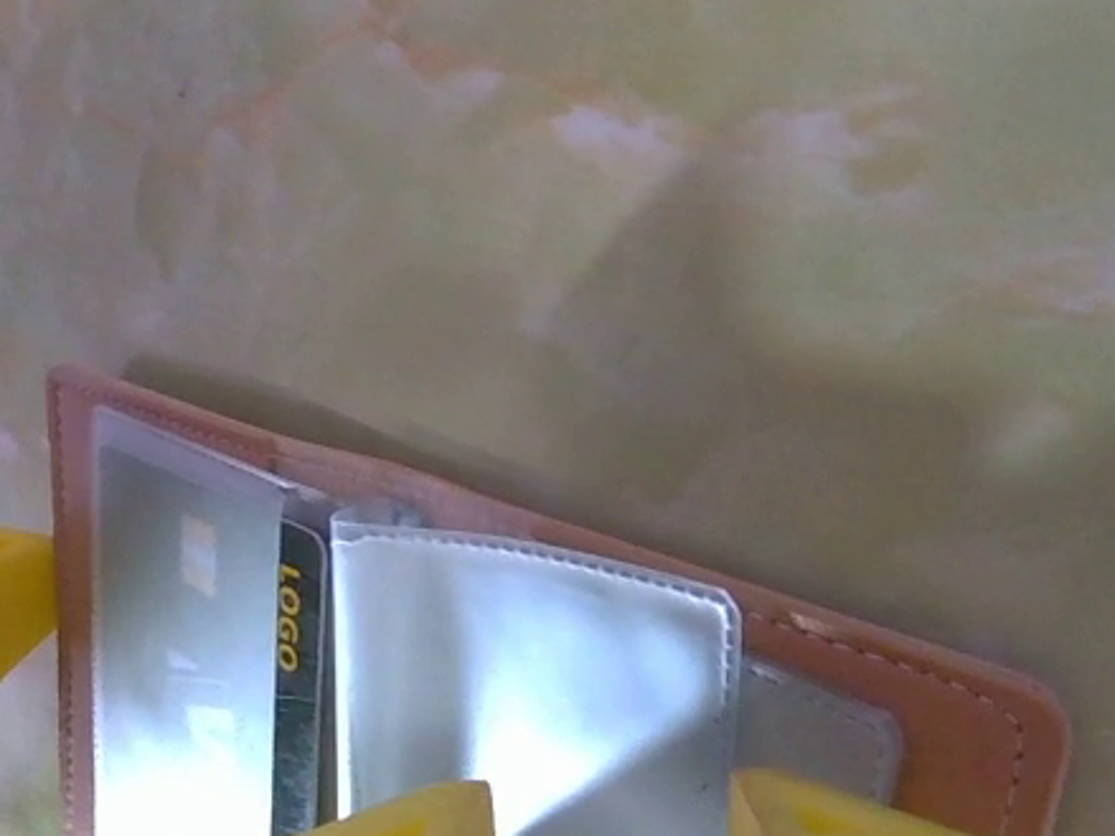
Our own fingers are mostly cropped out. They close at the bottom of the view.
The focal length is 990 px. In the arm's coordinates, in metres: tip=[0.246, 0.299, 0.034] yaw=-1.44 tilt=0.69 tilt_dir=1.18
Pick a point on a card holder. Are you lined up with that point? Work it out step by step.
Card holder: at (890, 674)
Where the gripper would land, going straight down: (681, 770)
Offset right in the image ≈ 0.020 m
Offset up in the image ≈ 0.014 m
Image right, in the arm's axes = (cos(yaw), sin(yaw)) = (cos(-1.44), sin(-1.44)) = (0.130, -0.991)
Image up, in the arm's axes = (-sin(yaw), cos(yaw)) = (0.991, 0.130)
Move = offset right × image right + offset up × image up = 0.020 × (0.130, -0.991) + 0.014 × (0.991, 0.130) = (0.016, -0.018) m
Target = tip + move = (0.246, 0.299) + (0.016, -0.018) = (0.262, 0.281) m
Length of the move = √(0.016² + (-0.018)²) = 0.024 m
Lined up (within 0.02 m)? 0.024 ≥ 0.02, so no
